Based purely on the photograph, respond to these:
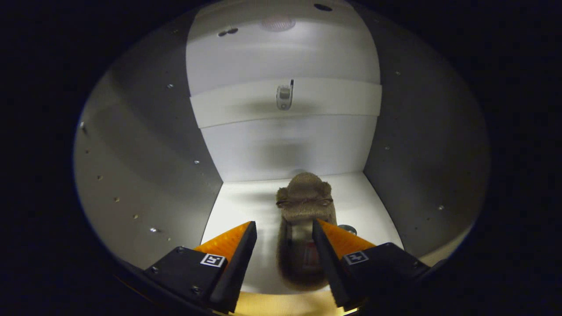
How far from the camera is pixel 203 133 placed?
0.24 m

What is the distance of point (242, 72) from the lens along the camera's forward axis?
6.77 inches

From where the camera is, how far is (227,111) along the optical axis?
0.705 ft

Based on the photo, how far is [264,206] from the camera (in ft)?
0.85

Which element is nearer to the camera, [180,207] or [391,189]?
[180,207]

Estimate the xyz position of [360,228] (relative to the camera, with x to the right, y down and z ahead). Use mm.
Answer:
(128, 127, 196)

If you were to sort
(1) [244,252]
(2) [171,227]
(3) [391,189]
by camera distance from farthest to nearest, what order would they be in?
1. (3) [391,189]
2. (2) [171,227]
3. (1) [244,252]

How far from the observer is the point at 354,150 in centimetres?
27.5

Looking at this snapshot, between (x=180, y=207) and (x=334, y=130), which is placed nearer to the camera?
(x=180, y=207)

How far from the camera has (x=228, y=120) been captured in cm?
22.7

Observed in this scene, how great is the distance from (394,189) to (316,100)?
222 mm

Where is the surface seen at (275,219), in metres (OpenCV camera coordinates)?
(-0.015, 0.111, 0.234)

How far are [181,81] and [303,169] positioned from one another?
0.31m

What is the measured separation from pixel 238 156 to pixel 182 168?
0.12 metres

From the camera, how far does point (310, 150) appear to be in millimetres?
273

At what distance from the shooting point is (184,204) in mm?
174

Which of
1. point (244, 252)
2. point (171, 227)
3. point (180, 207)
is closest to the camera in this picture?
point (244, 252)

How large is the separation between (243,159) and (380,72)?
0.34 metres

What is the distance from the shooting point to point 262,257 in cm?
17.2

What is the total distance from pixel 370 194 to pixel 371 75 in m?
0.26

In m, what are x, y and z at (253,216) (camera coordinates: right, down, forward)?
(-0.055, 0.109, 0.240)

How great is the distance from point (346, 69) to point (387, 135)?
0.490 feet
